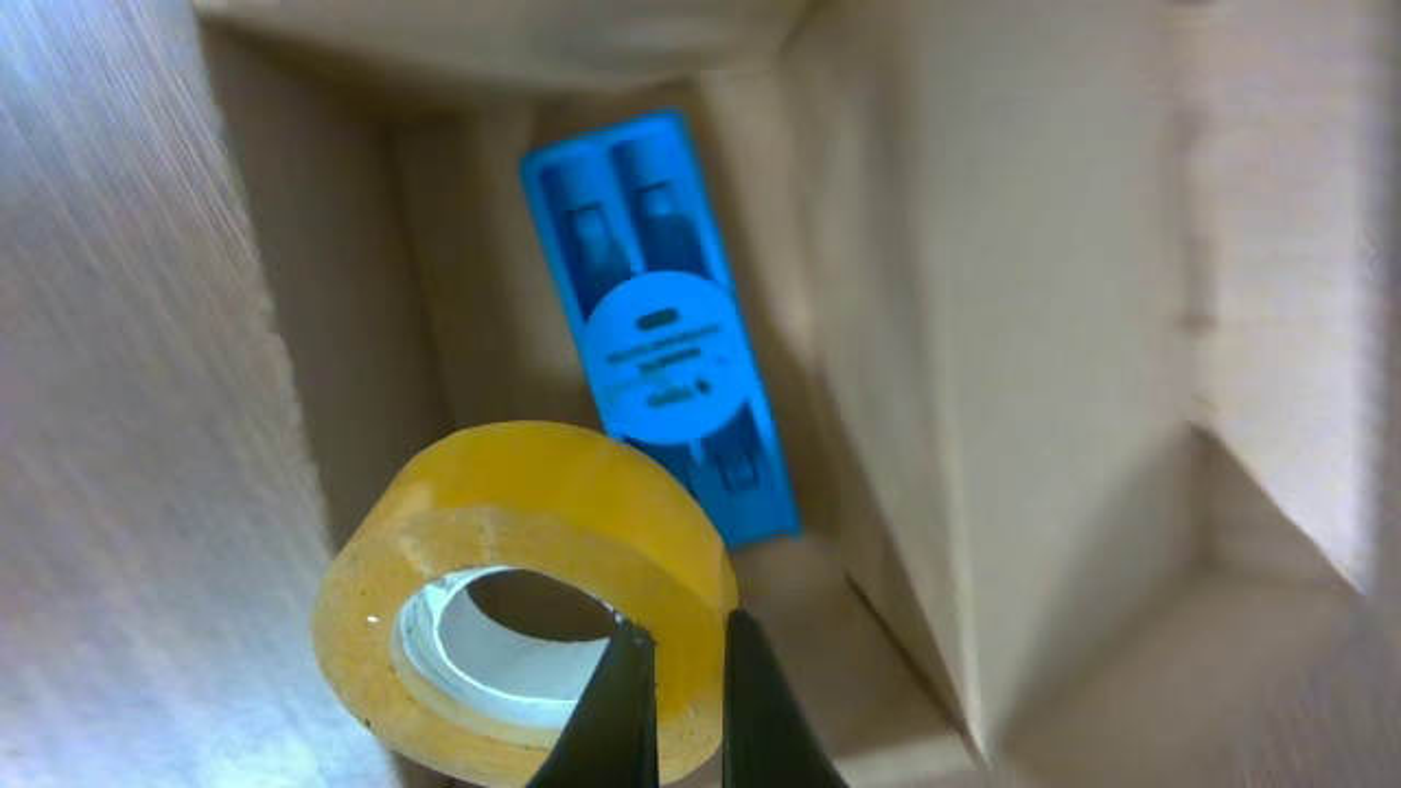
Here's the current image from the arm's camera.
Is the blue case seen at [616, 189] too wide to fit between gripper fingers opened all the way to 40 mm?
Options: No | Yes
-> Yes
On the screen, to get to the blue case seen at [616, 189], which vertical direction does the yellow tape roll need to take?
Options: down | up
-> up
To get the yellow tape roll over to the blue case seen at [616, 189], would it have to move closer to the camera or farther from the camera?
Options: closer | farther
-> farther
